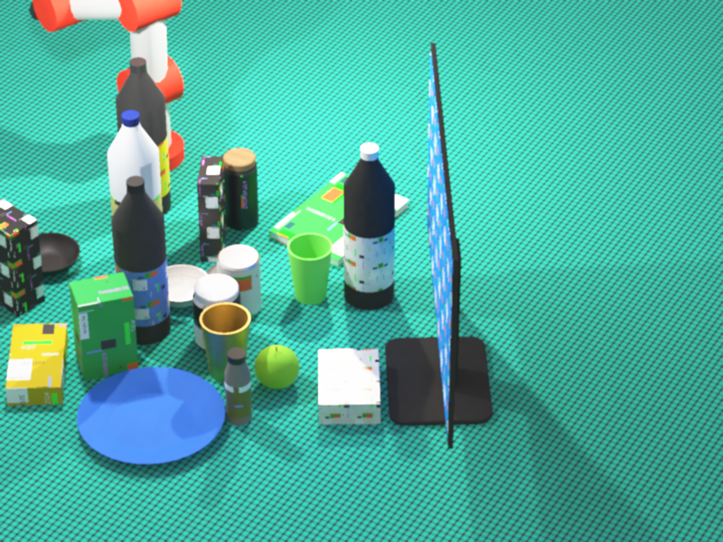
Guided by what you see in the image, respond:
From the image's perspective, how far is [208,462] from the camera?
3.977 metres

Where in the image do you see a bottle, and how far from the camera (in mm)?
[238, 388], 4001 mm

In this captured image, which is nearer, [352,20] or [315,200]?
[315,200]

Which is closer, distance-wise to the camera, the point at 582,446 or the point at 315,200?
the point at 582,446

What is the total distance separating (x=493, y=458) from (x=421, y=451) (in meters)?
0.117

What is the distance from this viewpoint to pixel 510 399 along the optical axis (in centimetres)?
410.0

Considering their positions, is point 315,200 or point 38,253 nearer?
point 38,253

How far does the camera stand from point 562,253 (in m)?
4.418

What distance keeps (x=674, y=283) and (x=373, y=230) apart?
561mm

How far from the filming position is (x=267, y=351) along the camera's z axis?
4.094 metres

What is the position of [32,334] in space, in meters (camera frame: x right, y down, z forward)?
(-0.555, 0.107, 4.176)

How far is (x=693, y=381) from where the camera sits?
4.137m

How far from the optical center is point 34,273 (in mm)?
4255

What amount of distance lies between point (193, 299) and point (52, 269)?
0.347m

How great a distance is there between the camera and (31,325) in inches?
165.16

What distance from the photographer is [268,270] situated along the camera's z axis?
4378mm

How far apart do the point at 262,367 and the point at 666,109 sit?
112.7cm

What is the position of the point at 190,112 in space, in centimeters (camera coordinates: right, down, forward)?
(-33.0, -30.5, 477.3)
